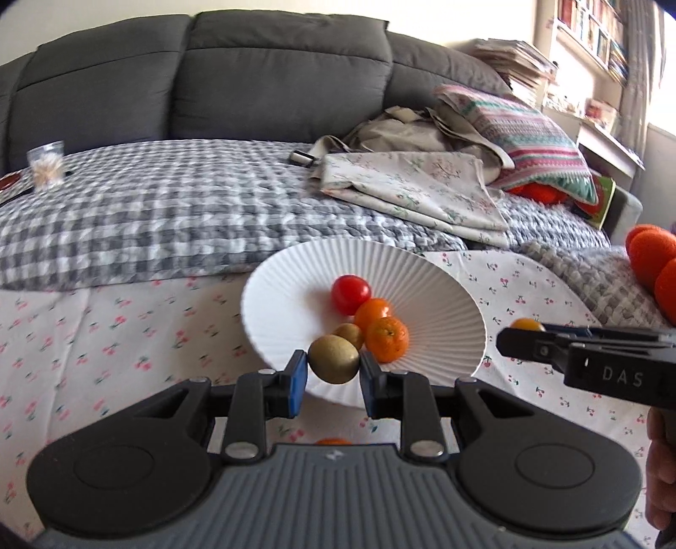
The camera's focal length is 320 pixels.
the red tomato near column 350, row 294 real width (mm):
39
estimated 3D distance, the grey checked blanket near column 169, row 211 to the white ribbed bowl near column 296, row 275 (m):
0.176
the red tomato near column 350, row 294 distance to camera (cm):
29.6
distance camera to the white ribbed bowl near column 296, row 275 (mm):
315
